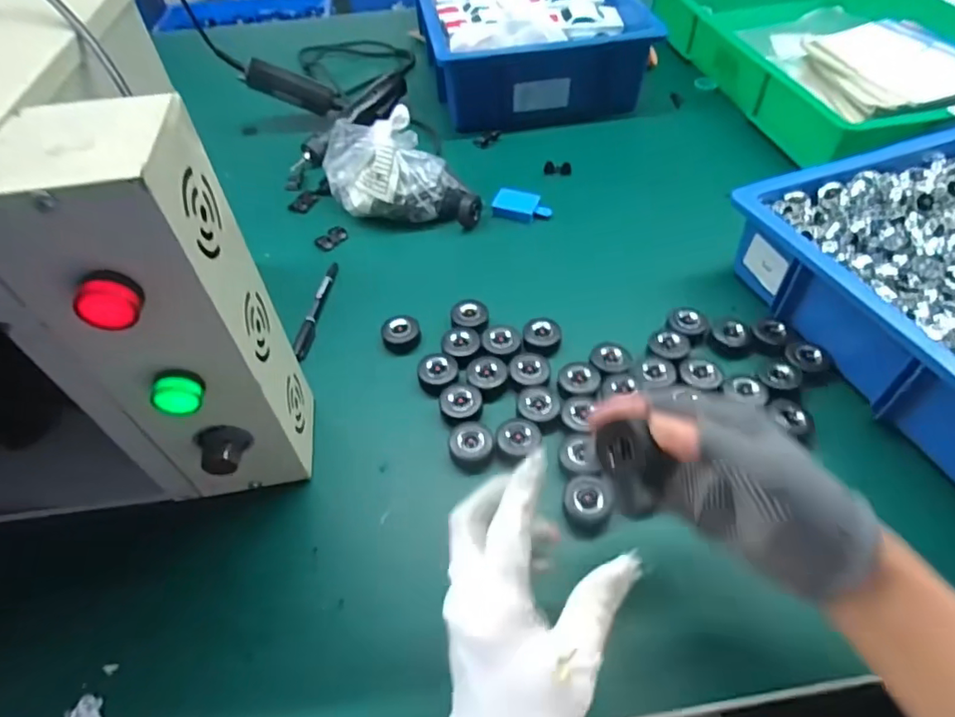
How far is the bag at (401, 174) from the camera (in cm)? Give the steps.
Endpoints: (332, 196), (479, 196)
Actual size ≈ 17.4 cm
Apparent size = 479 − 332 = 147 px
Focal length ≈ 550 px
Distance = focal length × actual size ÷ apparent size = 550 × 17.4 ÷ 147 = 65.1 cm
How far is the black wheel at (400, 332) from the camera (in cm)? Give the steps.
Endpoints: (381, 334), (421, 334)
Actual size ≈ 3.9 cm
Apparent size = 421 − 381 = 40 px
Distance = focal length × actual size ÷ apparent size = 550 × 3.9 ÷ 40 = 53.6 cm
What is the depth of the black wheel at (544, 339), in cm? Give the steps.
Endpoints: (522, 336), (561, 336)
Actual size ≈ 3.8 cm
Apparent size = 561 − 522 = 39 px
Distance = focal length × actual size ÷ apparent size = 550 × 3.8 ÷ 39 = 53.6 cm
